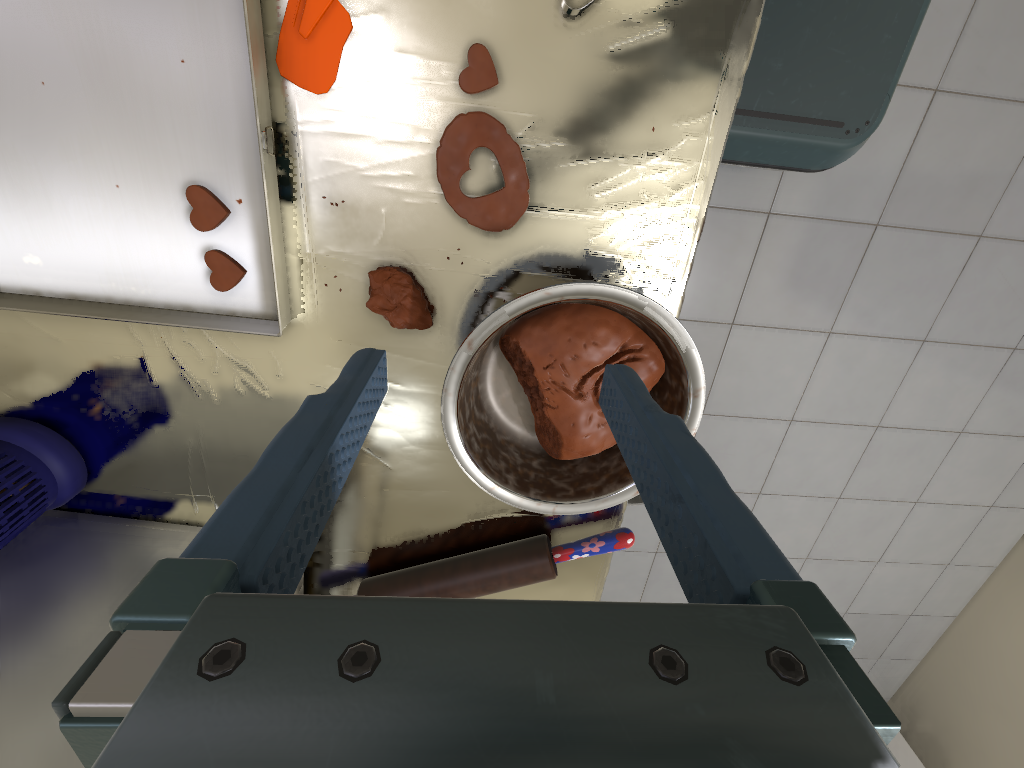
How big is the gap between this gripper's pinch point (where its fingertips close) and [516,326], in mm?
289

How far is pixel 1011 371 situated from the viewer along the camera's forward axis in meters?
1.426

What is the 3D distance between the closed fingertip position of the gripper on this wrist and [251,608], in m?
0.120

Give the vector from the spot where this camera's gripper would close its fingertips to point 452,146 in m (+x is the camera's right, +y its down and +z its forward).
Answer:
(-0.048, -0.214, 0.237)

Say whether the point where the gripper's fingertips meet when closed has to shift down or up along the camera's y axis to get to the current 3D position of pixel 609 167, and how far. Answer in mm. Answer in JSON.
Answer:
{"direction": "up", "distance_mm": 205}

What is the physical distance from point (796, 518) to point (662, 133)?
173.1 centimetres

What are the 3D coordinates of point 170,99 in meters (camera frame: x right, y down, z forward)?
(-0.297, -0.247, 0.386)

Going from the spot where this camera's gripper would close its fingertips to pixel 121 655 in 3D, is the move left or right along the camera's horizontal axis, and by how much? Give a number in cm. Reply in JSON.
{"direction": "left", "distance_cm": 4.5}

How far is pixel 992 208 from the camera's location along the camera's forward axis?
47.16 inches

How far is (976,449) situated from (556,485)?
1.901 metres

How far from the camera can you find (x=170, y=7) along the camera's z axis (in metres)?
0.358

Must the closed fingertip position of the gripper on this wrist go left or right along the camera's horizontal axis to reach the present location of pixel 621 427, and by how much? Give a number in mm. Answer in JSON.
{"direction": "right", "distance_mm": 41}

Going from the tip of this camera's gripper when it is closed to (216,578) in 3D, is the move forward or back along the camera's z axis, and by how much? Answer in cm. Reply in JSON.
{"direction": "back", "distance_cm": 10.0}

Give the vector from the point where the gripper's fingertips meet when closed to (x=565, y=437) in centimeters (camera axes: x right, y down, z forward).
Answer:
(6.4, 6.1, 31.1)

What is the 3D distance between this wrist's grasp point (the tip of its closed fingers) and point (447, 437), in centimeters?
29.5

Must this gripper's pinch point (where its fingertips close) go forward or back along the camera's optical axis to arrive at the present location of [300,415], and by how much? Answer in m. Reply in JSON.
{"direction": "back", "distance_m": 0.052}

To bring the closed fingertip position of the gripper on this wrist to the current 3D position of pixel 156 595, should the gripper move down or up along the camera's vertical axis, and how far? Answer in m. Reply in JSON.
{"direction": "down", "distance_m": 0.033}

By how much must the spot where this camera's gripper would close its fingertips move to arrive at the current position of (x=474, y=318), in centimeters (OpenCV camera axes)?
(-3.5, -6.9, 31.8)

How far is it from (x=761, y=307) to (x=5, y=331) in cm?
152.1

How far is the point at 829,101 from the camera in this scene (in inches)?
33.24
